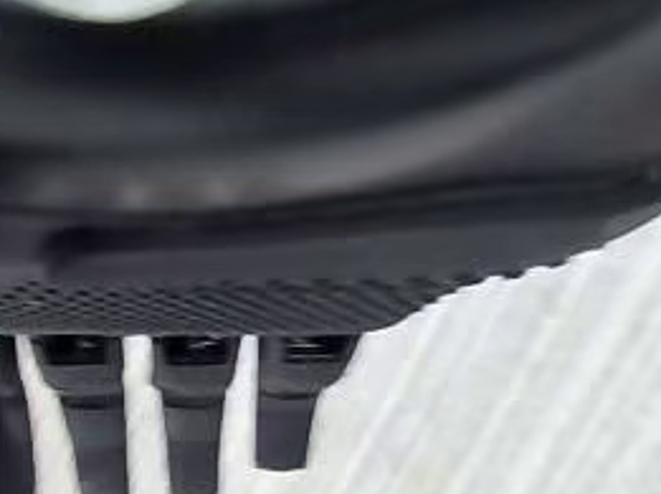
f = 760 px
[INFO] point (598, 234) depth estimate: 7.8 centimetres
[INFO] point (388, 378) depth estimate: 65.7 centimetres
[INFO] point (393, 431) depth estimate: 64.9 centimetres
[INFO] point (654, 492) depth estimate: 56.1 centimetres
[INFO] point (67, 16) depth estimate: 4.9 centimetres
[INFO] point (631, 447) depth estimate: 57.1 centimetres
